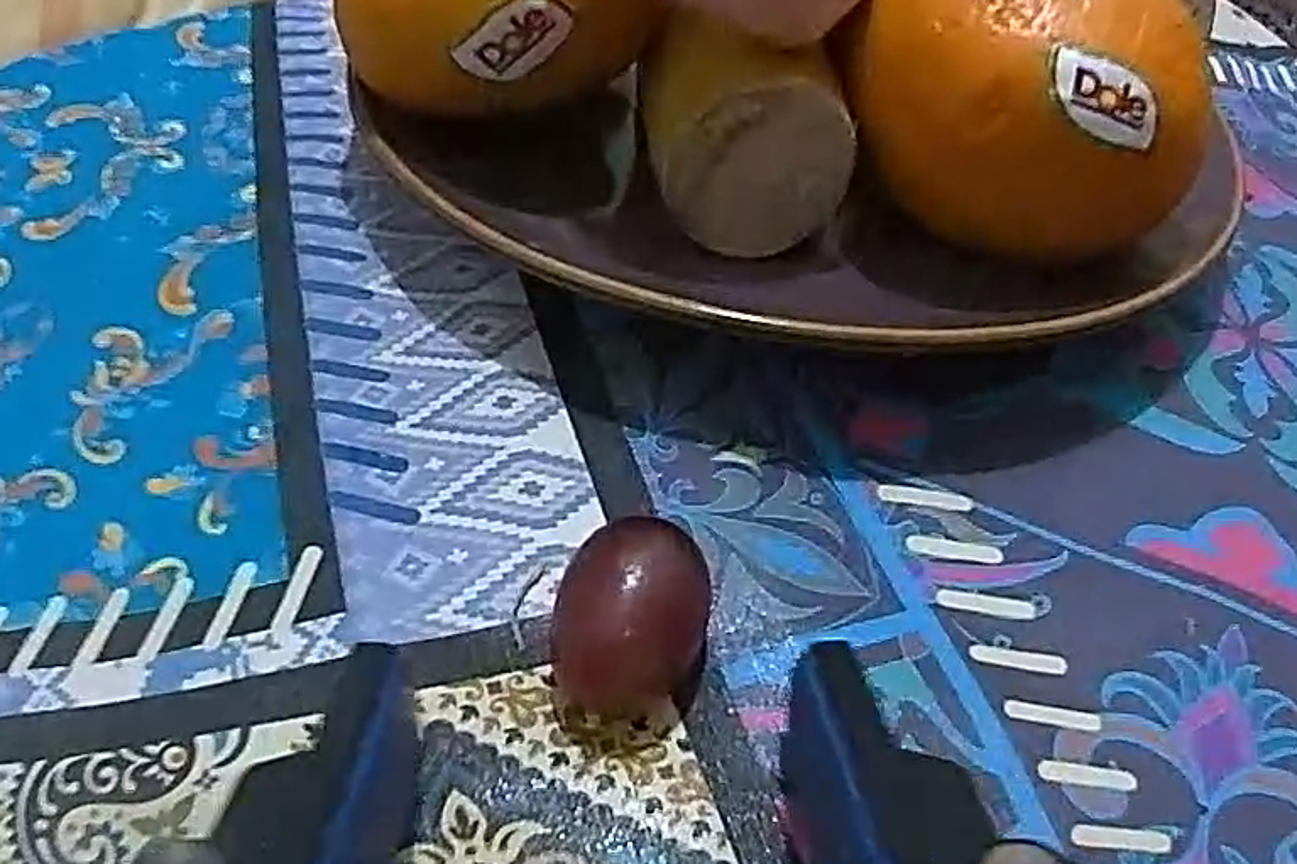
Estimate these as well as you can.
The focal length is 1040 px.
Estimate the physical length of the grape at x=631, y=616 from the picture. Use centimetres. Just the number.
2.7
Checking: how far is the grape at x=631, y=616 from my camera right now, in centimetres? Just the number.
12.3
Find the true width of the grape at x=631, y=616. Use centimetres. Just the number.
1.9
